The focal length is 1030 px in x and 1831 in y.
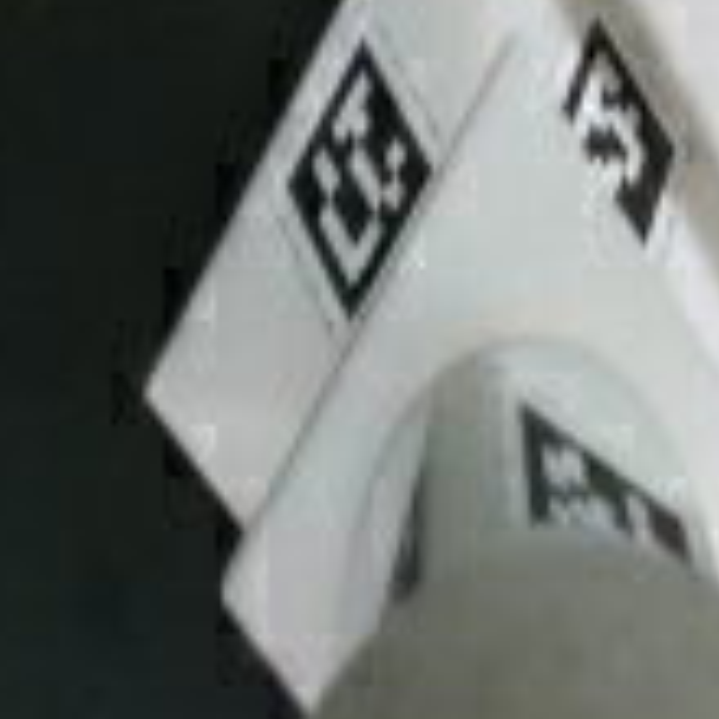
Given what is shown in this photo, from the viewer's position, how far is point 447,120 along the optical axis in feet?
0.56

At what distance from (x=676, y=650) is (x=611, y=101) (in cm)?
11.6

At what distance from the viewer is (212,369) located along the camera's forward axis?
18.9 cm

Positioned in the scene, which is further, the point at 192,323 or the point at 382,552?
the point at 192,323

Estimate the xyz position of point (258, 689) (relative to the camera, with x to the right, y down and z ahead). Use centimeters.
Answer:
(-2.0, 3.7, 20.9)

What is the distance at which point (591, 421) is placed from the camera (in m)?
0.12

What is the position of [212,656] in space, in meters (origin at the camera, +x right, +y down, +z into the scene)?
(-0.029, 0.033, 0.208)

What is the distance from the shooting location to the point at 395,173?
0.567ft

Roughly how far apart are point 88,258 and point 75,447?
0.02m

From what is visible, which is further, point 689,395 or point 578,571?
point 689,395

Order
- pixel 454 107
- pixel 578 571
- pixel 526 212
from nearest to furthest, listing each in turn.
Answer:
pixel 578 571
pixel 526 212
pixel 454 107

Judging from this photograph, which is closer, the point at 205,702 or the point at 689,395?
the point at 689,395

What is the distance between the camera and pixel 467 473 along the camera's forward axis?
0.332ft

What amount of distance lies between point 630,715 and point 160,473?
15.0cm

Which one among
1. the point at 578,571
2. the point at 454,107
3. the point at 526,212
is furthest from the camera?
the point at 454,107

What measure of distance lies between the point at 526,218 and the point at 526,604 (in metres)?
0.06

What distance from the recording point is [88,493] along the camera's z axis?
0.20 m

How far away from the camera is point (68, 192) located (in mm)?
195

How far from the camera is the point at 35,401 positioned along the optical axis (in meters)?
0.20

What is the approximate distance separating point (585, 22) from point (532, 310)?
5.3 centimetres

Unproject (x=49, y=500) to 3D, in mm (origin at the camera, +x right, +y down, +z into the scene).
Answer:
(-58, 15, 204)

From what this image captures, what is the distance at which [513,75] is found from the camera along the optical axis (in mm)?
128

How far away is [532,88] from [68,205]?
100 mm
